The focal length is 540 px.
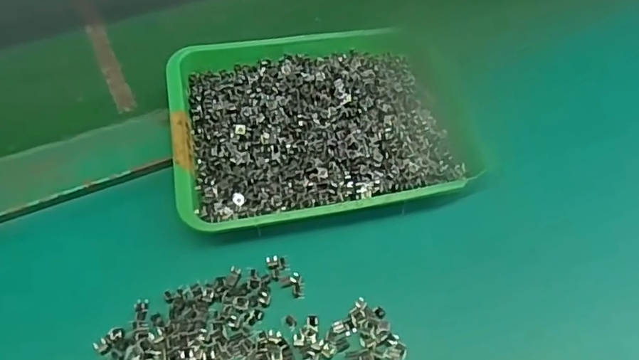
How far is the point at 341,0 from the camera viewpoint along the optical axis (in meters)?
1.133

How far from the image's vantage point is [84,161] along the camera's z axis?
390mm

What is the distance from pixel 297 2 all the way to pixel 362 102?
782mm

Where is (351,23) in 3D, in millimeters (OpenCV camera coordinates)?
(66, -327, 1123)

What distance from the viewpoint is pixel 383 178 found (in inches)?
14.43

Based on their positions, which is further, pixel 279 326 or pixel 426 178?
pixel 426 178

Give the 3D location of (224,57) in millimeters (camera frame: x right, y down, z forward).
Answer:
(-76, -98, 431)

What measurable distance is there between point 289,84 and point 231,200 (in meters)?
0.105

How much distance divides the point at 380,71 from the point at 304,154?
0.336 feet

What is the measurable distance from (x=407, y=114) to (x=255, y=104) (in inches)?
4.39

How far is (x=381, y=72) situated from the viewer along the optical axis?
0.421 metres

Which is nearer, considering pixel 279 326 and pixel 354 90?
pixel 279 326

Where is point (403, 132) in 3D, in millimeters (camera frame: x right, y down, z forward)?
(60, -34, 386)

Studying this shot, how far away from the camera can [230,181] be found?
1.188 feet

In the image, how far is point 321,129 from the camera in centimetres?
38.4

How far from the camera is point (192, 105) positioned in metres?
0.404

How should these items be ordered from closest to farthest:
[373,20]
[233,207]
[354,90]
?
[233,207] < [354,90] < [373,20]

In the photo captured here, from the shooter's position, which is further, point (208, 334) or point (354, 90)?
point (354, 90)

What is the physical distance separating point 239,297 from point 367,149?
0.132 m

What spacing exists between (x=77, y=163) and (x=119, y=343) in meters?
0.148

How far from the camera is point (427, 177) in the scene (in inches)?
14.70

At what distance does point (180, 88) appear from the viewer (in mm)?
395

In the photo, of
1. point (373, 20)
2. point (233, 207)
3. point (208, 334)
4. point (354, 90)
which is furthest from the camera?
point (373, 20)
